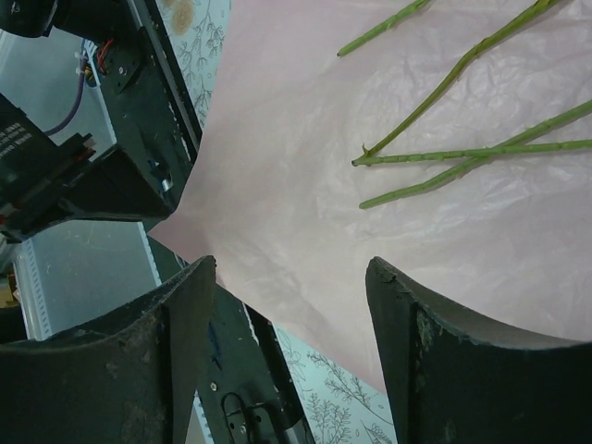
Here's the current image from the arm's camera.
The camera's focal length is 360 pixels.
the spot at 363,414 observed depth:
28.4cm
the spot at 56,153 camera depth:
28.1cm
closer one (the spot at 326,25, the spot at 81,251):
the spot at 326,25
Distance (the spot at 363,414, the spot at 81,251):
47.8cm
